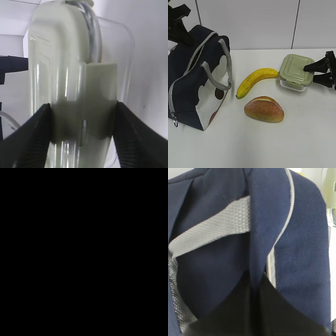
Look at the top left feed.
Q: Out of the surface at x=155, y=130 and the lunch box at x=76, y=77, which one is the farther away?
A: The surface at x=155, y=130
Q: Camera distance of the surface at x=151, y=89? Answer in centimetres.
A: ~15.4 cm
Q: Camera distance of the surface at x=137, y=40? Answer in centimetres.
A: ~16.4 cm
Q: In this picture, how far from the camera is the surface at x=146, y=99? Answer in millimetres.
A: ~162 mm
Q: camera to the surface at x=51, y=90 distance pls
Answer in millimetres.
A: ~115 mm
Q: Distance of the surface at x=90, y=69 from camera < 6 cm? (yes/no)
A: No
